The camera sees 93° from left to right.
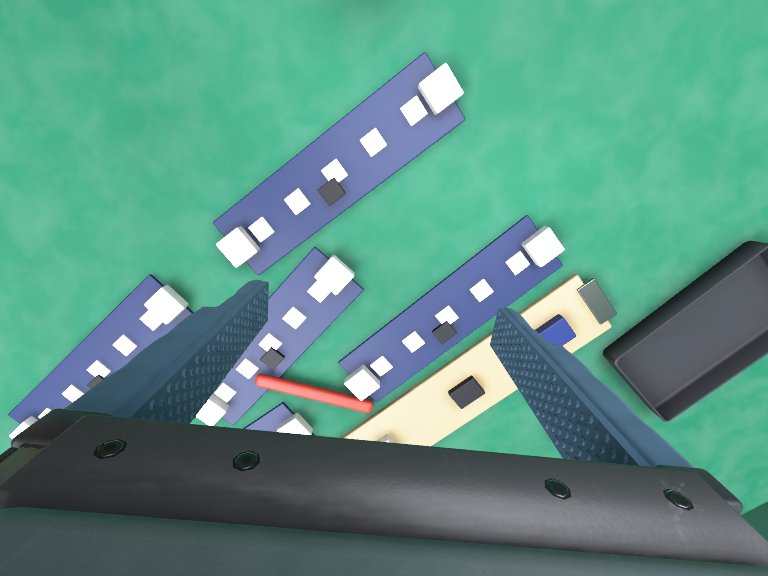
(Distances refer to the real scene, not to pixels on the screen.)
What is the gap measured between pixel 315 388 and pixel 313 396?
0.011 meters

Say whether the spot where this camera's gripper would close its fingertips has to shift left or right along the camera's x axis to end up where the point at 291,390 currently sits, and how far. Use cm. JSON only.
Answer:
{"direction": "left", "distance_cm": 12.0}

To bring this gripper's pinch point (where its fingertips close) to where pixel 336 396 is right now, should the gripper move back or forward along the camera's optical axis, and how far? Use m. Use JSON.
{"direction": "forward", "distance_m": 0.274}

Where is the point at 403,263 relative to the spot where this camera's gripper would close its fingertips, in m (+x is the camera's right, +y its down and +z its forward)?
(0.025, -0.045, 0.239)

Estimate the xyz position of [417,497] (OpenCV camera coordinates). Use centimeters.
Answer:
(0.6, 3.6, 6.3)

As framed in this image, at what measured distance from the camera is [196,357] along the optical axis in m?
0.121

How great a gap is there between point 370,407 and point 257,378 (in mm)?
153

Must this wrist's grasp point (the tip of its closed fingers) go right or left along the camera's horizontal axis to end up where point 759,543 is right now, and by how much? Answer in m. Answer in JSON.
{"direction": "right", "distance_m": 0.066}

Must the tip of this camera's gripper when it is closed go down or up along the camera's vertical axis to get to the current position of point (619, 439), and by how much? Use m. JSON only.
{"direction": "down", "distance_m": 0.028}

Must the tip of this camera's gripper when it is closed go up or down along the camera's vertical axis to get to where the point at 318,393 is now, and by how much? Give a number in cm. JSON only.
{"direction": "down", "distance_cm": 12.4}

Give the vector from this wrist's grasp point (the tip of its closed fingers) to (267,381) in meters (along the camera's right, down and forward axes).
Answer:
(-0.150, 0.106, 0.265)

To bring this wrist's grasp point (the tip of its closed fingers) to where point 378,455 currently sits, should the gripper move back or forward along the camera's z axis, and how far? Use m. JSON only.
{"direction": "back", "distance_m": 0.136}

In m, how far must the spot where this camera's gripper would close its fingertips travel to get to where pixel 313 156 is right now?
0.265

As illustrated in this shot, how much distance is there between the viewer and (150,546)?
0.162ft

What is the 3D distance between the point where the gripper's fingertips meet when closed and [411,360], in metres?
0.287

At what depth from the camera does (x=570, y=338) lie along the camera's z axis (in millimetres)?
454

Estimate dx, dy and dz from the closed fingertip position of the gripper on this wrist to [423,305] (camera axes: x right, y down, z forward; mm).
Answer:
(50, 7, 250)

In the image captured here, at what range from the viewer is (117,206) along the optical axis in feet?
1.381

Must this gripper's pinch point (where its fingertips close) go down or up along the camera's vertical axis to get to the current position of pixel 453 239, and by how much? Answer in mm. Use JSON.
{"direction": "up", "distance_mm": 73}
